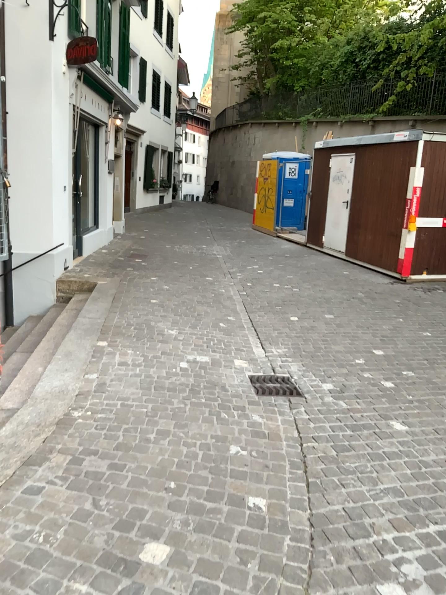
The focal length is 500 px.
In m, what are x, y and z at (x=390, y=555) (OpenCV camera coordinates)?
(0.73, 1.14, 2.18)

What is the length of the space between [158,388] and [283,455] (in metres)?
1.15

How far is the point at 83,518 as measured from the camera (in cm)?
224

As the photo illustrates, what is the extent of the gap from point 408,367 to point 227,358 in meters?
1.65

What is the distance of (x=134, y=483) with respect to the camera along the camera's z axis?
2516mm

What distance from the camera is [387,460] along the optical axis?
296 centimetres

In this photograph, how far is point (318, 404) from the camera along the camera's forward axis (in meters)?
3.70

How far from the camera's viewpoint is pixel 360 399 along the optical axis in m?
3.81

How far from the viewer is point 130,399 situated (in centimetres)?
343

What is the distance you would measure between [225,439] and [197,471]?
42 cm

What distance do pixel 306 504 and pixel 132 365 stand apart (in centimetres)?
201

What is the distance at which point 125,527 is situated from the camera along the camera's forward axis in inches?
87.0

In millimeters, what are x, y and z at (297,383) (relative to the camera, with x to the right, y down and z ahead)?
(603, 721, 4094)

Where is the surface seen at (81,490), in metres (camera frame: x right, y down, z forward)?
(-0.69, 0.95, 2.42)

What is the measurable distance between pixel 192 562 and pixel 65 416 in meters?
1.41

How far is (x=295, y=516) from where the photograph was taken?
7.91 feet

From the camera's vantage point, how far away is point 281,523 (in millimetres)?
2355
